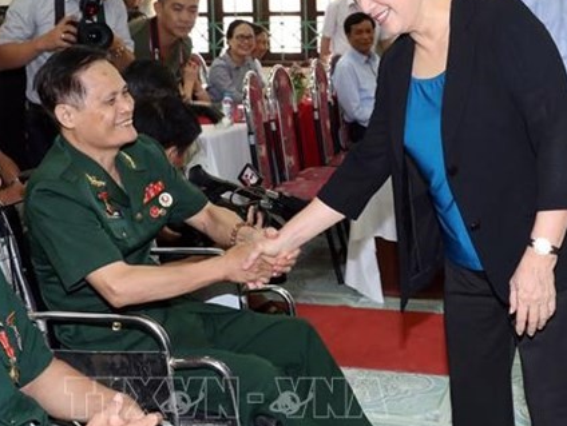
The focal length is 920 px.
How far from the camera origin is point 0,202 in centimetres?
219

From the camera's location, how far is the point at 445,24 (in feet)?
5.57

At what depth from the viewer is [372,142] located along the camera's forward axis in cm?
194

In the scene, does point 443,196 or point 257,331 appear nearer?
point 443,196

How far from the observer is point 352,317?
371cm

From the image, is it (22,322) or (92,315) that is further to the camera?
(92,315)

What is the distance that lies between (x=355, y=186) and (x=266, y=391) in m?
0.48

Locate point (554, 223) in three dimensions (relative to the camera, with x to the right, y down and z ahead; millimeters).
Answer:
(469, 18, 1632)

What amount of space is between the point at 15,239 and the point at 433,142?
3.25 ft

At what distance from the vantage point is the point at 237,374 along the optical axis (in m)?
1.95

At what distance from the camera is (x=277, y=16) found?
8063 mm

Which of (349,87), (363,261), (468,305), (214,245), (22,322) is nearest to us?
(22,322)

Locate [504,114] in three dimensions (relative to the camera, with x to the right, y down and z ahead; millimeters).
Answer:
(394, -177, 1663)

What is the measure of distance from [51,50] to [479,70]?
6.84ft

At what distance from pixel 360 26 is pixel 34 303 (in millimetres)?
3009

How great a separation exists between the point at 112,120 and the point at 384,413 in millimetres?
1318

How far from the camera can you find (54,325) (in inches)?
80.2

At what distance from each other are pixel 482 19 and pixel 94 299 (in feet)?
3.37

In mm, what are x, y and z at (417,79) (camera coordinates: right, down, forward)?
(256, -256, 1772)

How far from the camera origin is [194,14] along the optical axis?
4.30m

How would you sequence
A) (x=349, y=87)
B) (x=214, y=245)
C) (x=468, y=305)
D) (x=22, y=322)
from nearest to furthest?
1. (x=22, y=322)
2. (x=468, y=305)
3. (x=214, y=245)
4. (x=349, y=87)

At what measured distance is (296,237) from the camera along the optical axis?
82.5 inches
